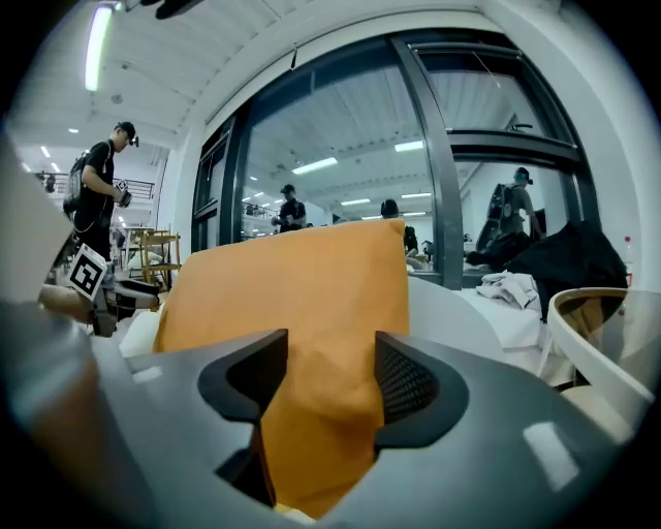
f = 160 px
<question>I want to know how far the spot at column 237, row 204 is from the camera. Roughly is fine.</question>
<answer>Seen from the camera, the spot at column 237, row 204 lies at a depth of 1.4 metres.</answer>
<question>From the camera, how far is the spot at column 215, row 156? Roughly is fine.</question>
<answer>From where the picture was taken, the spot at column 215, row 156 is about 1.5 metres away.</answer>
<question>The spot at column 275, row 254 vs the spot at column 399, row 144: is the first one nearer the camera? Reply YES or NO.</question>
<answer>YES</answer>
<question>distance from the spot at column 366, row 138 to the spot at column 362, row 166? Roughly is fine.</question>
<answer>The actual distance between the spot at column 366, row 138 and the spot at column 362, row 166 is close to 0.9 metres.</answer>
